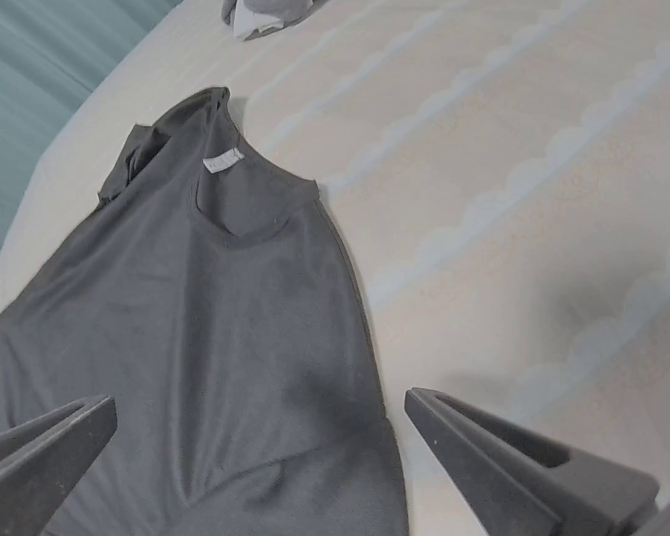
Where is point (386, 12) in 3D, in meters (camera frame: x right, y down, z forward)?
(0.060, -0.231, 0.246)

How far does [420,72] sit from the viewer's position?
0.664ft

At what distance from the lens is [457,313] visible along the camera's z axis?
14.3 centimetres

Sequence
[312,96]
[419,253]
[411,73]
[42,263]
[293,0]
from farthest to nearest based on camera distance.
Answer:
1. [42,263]
2. [293,0]
3. [312,96]
4. [411,73]
5. [419,253]

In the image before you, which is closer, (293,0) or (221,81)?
(293,0)

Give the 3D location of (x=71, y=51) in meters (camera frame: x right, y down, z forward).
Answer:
(-1.163, -1.011, 0.928)

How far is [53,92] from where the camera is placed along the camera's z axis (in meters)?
1.013

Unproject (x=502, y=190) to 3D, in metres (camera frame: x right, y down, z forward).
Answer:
(0.085, -0.036, 0.153)

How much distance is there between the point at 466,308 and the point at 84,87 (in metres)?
1.809

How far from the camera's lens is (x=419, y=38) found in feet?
0.707

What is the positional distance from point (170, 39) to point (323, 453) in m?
0.853

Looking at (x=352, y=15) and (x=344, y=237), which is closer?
(x=344, y=237)

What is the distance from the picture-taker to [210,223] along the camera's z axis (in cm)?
22.4

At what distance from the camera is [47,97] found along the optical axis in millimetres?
1014

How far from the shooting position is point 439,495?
11.7cm

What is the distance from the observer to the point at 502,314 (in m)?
0.135

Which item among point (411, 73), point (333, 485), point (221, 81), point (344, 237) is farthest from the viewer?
point (221, 81)

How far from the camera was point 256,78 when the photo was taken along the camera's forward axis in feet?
0.969

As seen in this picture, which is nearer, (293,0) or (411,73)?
(411,73)

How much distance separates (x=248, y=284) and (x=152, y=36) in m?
1.037

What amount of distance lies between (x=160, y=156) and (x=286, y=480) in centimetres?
30.6

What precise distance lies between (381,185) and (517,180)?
7.3 cm

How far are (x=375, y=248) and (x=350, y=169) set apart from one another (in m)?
0.059
